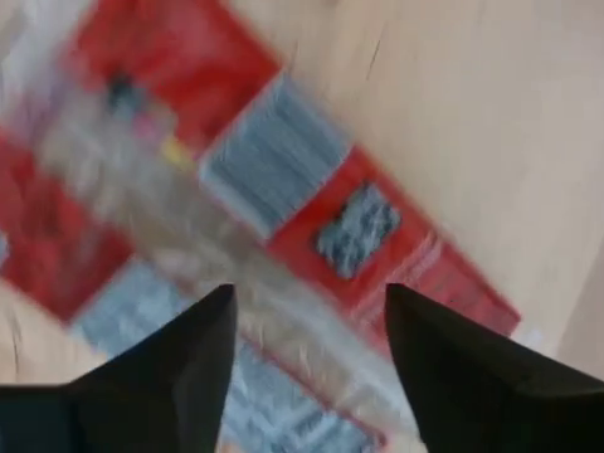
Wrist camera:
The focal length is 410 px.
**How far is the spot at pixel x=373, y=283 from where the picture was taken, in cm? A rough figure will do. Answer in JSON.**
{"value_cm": 15}

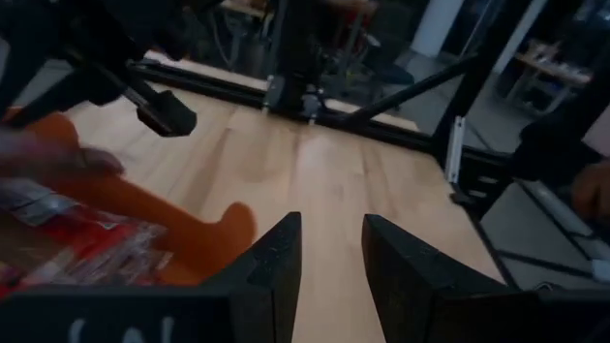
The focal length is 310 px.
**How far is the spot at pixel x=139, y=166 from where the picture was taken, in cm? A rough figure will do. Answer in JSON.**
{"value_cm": 45}

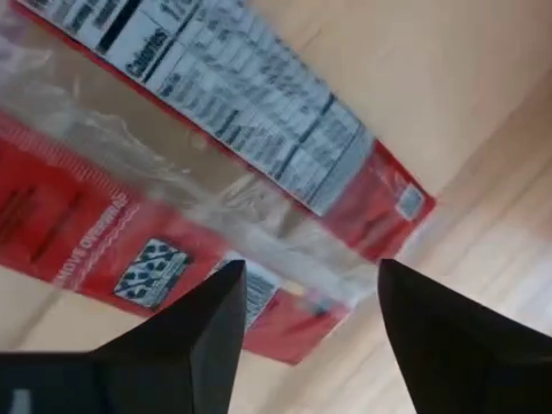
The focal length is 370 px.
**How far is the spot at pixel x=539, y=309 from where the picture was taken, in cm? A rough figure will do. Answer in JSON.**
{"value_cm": 27}

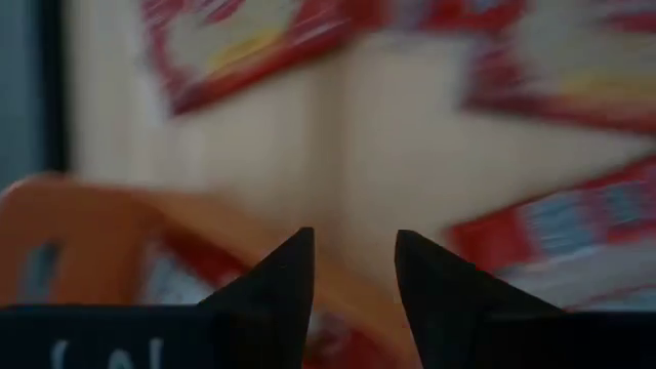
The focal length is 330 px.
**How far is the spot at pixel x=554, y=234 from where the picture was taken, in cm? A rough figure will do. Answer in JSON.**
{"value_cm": 19}

